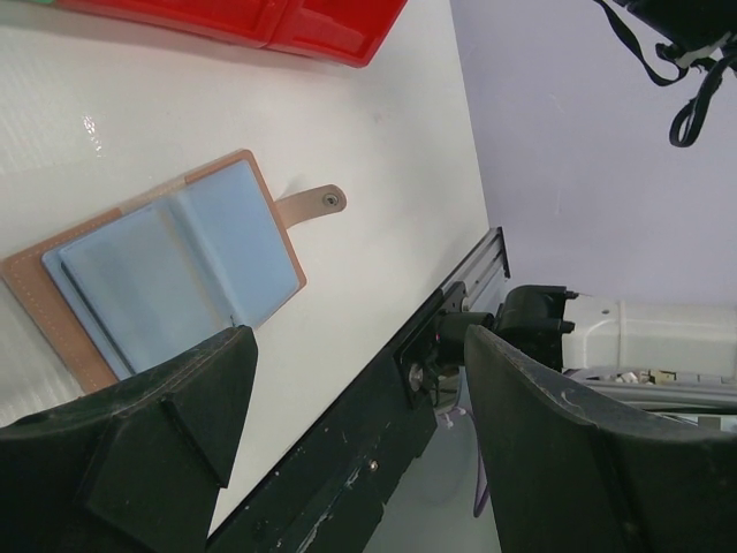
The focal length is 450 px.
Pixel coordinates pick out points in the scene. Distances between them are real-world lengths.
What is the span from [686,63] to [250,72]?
0.279 meters

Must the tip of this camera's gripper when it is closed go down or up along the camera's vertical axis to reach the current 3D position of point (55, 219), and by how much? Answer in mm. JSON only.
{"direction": "up", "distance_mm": 44}

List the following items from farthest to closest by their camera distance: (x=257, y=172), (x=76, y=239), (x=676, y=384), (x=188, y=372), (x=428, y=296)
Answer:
1. (x=676, y=384)
2. (x=428, y=296)
3. (x=257, y=172)
4. (x=76, y=239)
5. (x=188, y=372)

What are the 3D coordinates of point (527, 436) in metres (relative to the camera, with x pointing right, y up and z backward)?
(0.029, -0.029, -0.085)

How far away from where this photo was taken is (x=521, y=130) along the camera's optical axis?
67.9 cm

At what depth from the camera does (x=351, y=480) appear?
377mm

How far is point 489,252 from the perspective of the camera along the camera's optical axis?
0.718 meters

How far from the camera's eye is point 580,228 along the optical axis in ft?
2.309

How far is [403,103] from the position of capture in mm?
493

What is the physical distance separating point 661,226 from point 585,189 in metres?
0.119

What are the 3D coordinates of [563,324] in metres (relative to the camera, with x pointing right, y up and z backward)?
(0.180, -0.041, -0.424)

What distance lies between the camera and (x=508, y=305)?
470mm

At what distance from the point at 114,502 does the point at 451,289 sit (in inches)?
20.56

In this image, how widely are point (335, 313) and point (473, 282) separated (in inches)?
12.94

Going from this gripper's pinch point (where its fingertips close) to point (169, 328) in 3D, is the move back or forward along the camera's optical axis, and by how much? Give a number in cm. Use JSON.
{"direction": "forward", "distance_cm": 9.1}

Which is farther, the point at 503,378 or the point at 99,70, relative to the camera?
the point at 99,70

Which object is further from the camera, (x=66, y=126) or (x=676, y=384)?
(x=676, y=384)

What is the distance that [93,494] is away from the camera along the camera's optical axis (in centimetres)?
6.4

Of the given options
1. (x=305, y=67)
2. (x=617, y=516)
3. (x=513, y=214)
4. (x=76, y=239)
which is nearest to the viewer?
(x=617, y=516)

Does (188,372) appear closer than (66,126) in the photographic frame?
Yes

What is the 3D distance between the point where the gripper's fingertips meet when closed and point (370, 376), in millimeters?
270

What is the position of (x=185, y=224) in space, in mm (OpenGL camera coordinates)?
(-105, 32, -252)

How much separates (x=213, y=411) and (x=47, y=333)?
13.5 centimetres

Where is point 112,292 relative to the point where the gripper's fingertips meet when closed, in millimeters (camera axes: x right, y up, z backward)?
(-121, 11, -65)

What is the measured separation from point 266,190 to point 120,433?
10.06 inches

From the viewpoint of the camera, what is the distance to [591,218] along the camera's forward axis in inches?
27.15

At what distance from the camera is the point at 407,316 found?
47.8 cm
